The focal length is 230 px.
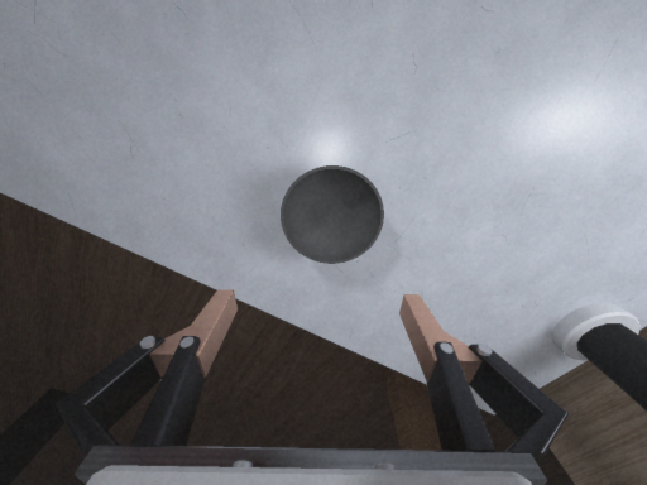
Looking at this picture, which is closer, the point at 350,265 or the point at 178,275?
the point at 350,265

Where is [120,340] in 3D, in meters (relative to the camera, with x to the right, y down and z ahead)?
(-1.193, 0.576, 1.331)

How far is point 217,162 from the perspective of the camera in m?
0.23

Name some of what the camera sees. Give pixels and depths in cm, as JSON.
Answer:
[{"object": "bowl", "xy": [331, 214], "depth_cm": 24.8}]

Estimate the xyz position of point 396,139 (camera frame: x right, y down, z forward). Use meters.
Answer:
(0.070, -0.099, 0.218)

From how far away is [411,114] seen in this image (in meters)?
0.21

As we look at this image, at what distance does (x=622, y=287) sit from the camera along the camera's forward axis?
0.29 meters

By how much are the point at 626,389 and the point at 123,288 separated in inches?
64.76

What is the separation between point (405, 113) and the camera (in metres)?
0.21

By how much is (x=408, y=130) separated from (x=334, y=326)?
0.26 meters

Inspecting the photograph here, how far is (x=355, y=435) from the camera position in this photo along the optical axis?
1741mm

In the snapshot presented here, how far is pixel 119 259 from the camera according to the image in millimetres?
1086

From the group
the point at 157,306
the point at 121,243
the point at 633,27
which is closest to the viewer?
the point at 633,27

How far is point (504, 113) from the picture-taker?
0.21 metres

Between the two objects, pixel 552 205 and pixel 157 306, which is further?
pixel 157 306

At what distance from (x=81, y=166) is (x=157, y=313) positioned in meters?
1.28

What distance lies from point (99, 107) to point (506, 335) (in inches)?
21.80

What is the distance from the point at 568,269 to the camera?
27.8 centimetres
